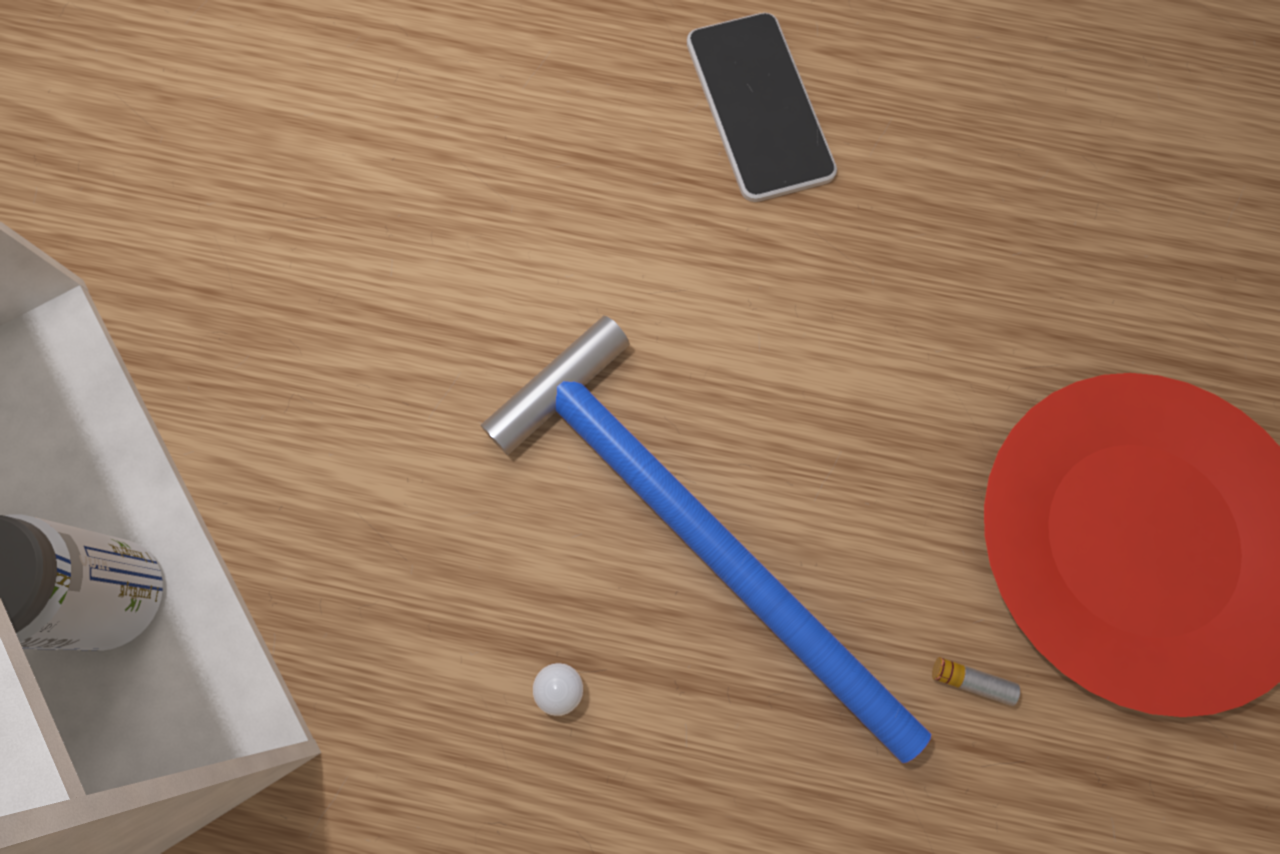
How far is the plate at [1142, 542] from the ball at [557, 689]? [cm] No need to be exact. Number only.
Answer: 39
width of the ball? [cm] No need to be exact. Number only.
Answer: 3
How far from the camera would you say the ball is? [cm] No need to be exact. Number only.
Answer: 51
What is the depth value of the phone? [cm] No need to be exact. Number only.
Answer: 64
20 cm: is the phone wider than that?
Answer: No.
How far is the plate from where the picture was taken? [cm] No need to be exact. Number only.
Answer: 57
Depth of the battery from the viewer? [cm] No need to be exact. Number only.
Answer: 53
